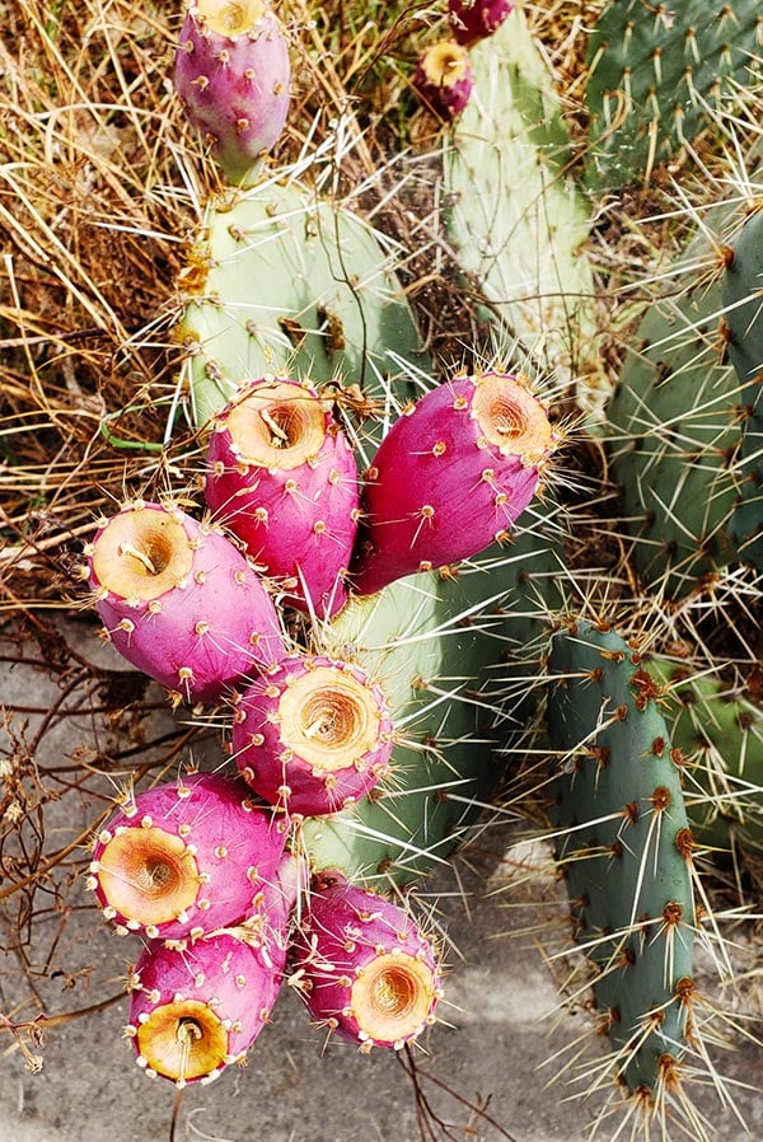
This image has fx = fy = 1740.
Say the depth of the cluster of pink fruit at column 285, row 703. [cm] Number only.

50.8

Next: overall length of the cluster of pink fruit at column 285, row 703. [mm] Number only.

210

